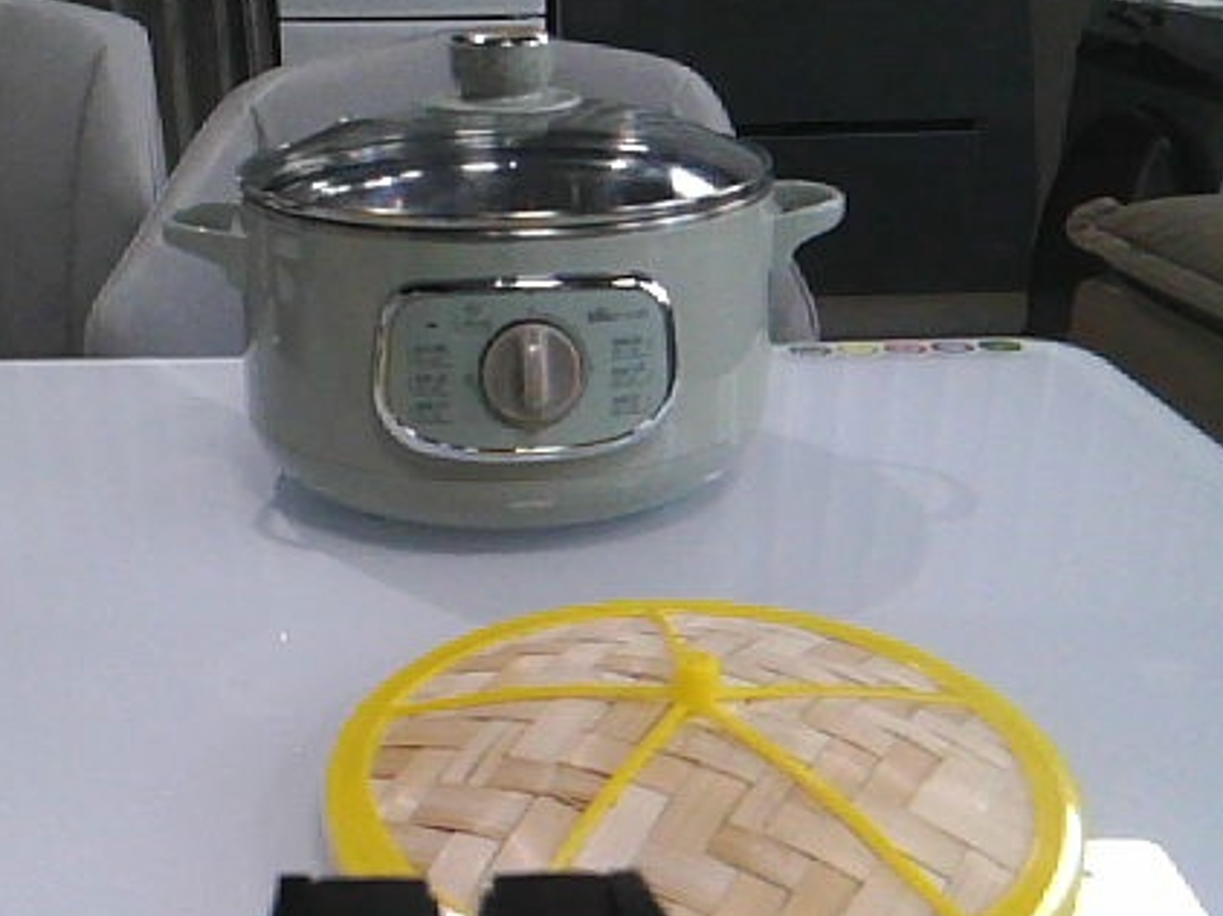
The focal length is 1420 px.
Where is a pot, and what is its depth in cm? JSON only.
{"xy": [502, 282], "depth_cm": 54.9}
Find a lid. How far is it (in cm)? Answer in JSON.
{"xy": [844, 818], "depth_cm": 38.2}
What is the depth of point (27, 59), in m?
1.468
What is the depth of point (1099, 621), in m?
0.552
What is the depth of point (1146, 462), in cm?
69.6
